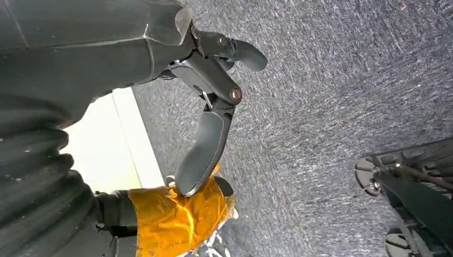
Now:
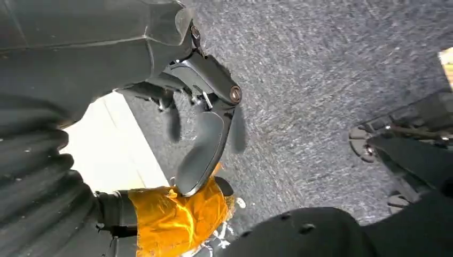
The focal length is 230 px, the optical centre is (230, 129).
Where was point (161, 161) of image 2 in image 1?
[160, 158]
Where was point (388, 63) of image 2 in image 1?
[406, 99]
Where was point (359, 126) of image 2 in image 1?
[367, 157]
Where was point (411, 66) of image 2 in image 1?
[430, 105]
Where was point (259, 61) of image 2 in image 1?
[273, 75]
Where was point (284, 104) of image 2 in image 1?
[293, 122]
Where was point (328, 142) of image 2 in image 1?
[332, 168]
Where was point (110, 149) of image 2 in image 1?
[110, 139]
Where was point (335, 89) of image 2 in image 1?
[348, 116]
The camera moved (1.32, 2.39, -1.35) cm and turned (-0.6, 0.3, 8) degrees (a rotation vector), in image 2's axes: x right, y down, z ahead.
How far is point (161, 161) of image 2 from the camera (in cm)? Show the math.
In image 1: (160, 158)
Lens distortion: small
Corrected for the turn = (160, 158) rotated by (0.6, -0.3, -8) degrees = (163, 165)
Shift in y = 165 - 161 = 4 px, too small to triangulate
Estimated depth ≈ 140.4 cm
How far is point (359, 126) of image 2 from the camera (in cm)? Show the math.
In image 1: (367, 157)
Lens distortion: small
Corrected for the turn = (367, 157) rotated by (0.6, -0.3, -8) degrees = (368, 135)
Shift in x = 368 - 359 = 9 px, too small to triangulate
Estimated depth ≈ 57.0 cm
